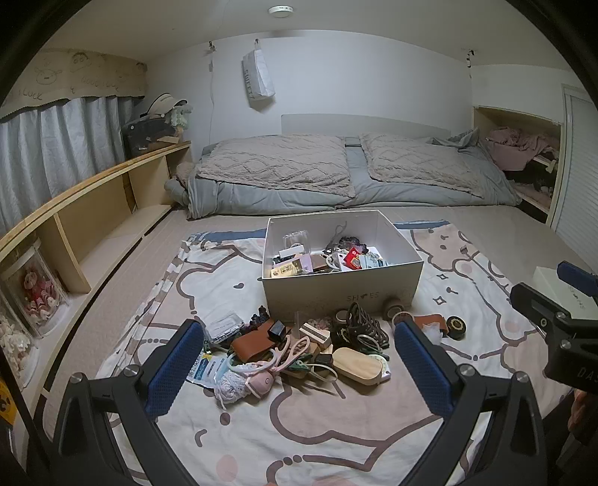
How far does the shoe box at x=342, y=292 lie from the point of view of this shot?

Approximately 40.5 cm

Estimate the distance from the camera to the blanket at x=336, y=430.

Approximately 24.5 cm

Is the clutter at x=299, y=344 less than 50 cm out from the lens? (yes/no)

Yes

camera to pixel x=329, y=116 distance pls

Approximately 113.2 cm

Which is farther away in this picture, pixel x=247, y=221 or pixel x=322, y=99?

Pixel x=322, y=99

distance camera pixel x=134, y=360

Approximately 30.9 cm

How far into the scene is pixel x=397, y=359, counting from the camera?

Approximately 33.7 cm

